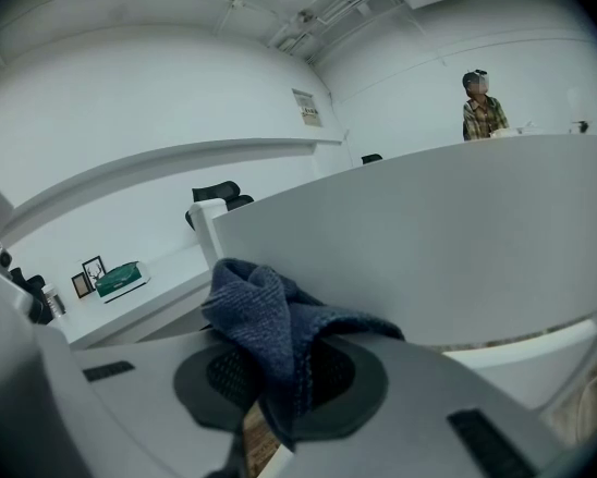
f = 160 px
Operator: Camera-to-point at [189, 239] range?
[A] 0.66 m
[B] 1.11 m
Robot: [B]
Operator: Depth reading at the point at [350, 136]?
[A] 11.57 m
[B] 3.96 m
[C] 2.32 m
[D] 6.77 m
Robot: [C]
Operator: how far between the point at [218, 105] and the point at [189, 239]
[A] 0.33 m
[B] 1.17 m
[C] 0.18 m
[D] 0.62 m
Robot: [B]
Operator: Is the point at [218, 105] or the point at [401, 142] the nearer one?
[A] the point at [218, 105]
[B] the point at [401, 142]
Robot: [A]
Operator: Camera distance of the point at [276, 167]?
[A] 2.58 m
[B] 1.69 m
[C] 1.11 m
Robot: [B]
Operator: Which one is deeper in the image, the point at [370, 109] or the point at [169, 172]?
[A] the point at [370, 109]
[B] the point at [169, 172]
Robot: [A]
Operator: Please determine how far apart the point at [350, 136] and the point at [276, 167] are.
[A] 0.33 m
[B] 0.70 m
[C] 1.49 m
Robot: [C]
